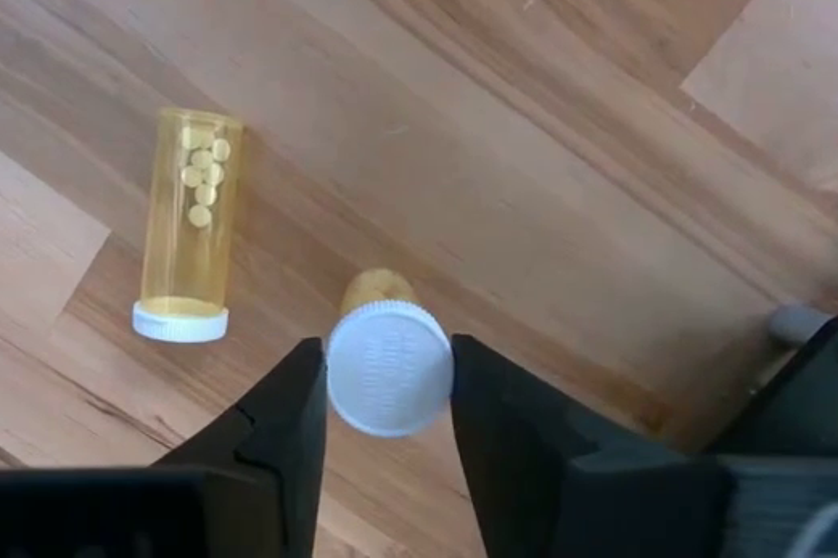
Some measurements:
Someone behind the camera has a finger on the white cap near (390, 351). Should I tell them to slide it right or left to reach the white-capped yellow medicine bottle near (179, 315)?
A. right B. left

B

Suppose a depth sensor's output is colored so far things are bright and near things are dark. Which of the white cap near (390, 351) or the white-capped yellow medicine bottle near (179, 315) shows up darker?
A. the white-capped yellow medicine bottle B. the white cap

B

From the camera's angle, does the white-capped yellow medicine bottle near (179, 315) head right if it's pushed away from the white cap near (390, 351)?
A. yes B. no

B

